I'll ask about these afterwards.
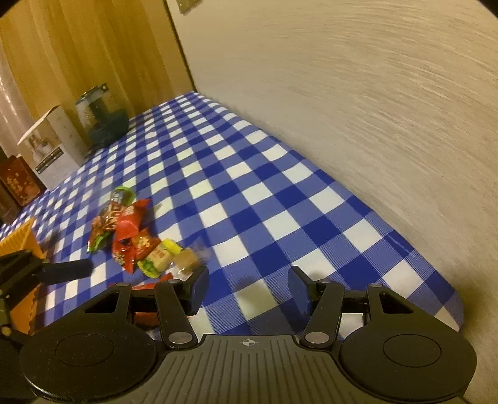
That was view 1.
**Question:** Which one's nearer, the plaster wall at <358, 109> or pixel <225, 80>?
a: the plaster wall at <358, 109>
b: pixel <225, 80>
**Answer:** a

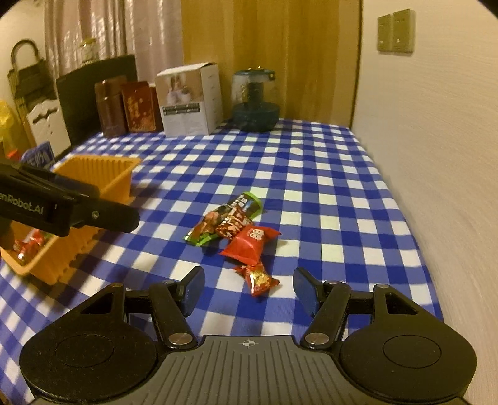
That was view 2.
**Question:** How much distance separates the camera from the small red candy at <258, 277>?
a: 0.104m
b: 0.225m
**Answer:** b

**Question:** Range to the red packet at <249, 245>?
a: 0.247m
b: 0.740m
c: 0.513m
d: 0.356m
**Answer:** a

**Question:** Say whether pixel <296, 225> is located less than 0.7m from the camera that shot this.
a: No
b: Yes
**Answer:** b

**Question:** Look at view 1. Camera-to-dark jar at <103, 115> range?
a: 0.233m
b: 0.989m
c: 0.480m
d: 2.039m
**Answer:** c

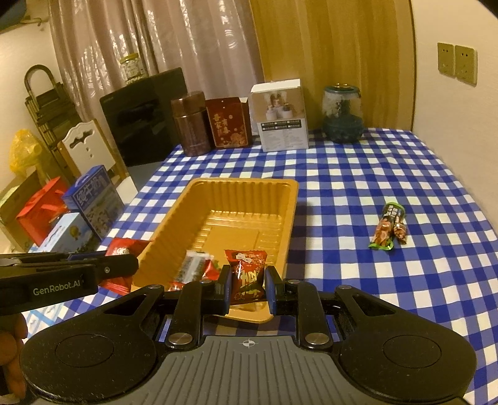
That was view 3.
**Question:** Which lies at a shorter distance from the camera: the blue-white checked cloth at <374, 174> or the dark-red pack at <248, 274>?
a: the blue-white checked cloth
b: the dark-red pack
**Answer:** b

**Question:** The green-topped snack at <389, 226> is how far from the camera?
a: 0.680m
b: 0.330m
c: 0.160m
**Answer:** b

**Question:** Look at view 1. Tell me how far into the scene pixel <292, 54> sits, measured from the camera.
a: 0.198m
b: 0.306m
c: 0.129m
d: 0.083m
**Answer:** a

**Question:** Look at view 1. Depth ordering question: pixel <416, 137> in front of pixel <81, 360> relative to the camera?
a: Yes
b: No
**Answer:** b

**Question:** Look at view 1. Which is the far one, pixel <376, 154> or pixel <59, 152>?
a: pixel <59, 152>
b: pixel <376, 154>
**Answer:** a

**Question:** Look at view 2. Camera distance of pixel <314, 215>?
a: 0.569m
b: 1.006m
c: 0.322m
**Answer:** c

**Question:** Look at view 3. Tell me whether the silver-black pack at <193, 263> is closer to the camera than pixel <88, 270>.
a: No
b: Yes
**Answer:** a

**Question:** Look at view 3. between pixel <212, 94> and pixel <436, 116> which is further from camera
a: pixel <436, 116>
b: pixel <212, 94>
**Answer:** b

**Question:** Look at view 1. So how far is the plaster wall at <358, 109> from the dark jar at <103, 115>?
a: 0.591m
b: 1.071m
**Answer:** a

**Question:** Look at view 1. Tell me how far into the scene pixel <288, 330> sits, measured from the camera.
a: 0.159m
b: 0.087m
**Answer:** a

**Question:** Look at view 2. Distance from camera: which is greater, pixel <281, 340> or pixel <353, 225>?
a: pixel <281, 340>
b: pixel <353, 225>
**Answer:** b

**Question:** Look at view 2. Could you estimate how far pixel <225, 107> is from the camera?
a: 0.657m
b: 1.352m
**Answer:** a

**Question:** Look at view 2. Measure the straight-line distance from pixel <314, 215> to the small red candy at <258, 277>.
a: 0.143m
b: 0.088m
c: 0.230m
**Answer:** a

